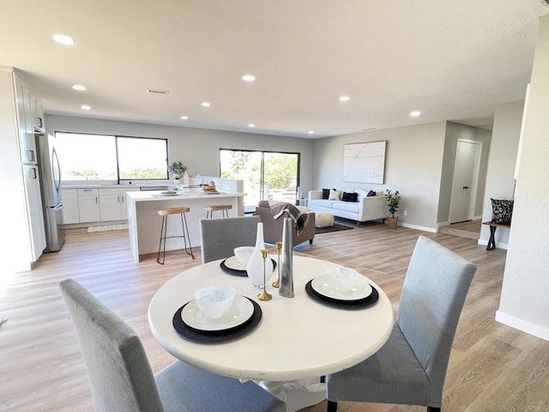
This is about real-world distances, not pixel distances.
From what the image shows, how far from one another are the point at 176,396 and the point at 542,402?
2039mm

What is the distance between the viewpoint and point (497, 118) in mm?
4547

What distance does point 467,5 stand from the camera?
1.79 metres

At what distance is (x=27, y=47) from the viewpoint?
2.48m

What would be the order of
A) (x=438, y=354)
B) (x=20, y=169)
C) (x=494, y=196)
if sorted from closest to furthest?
1. (x=438, y=354)
2. (x=20, y=169)
3. (x=494, y=196)

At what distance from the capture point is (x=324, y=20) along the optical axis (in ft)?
6.44

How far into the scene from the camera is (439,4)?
5.85ft

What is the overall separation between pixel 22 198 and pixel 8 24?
1984mm

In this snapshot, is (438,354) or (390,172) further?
(390,172)

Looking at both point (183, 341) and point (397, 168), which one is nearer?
point (183, 341)

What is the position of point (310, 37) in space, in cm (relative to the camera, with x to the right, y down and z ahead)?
(29, -136, 221)

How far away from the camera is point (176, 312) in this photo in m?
1.08

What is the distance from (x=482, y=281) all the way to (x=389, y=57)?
281 centimetres

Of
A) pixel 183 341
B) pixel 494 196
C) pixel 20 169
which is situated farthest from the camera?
pixel 494 196

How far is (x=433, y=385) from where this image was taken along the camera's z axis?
3.77 feet

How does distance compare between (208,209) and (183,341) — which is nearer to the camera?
(183,341)

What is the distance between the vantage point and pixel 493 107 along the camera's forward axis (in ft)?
15.0

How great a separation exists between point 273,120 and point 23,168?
13.9 feet

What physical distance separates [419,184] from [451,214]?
1.06 meters

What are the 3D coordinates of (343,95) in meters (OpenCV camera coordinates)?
(0.97, -1.56, 3.88)

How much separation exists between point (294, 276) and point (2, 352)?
2.19 m

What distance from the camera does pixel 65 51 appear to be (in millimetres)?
2553

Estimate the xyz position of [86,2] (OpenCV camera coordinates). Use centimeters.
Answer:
(-123, -133, 179)
